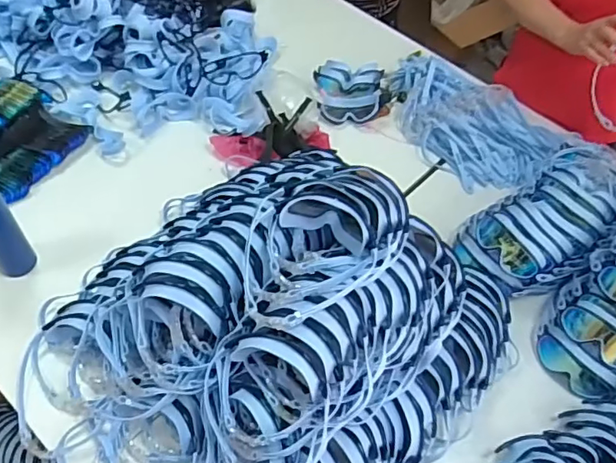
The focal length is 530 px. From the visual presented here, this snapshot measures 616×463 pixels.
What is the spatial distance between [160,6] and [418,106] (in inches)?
25.29

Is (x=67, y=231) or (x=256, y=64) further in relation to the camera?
(x=256, y=64)

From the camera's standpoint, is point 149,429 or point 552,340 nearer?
point 149,429

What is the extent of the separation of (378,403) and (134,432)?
365 millimetres

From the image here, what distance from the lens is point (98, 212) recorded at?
1023 millimetres

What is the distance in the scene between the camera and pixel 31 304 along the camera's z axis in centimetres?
86.8

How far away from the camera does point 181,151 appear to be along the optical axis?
1.122 m

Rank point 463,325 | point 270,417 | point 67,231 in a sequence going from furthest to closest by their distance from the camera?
1. point 67,231
2. point 463,325
3. point 270,417

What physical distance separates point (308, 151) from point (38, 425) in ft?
2.317

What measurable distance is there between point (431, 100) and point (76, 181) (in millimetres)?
783

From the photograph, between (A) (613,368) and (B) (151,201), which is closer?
(A) (613,368)

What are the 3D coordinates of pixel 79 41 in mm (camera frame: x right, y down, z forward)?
(-515, -422, 1178)

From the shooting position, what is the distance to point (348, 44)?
1.386 m

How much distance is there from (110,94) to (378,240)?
76.9 cm

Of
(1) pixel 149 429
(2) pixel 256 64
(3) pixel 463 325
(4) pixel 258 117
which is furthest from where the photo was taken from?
(2) pixel 256 64

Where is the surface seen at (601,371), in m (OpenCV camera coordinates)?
(0.467, 0.227, 0.875)

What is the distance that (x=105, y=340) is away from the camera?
0.767 metres

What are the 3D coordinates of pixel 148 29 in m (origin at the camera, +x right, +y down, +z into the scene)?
(-0.347, -0.433, 1.149)

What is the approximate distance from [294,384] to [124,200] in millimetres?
564

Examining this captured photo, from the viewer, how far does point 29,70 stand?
1168 mm

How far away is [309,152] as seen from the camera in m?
1.096

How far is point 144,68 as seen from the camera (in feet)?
3.877

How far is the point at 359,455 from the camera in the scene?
733 millimetres
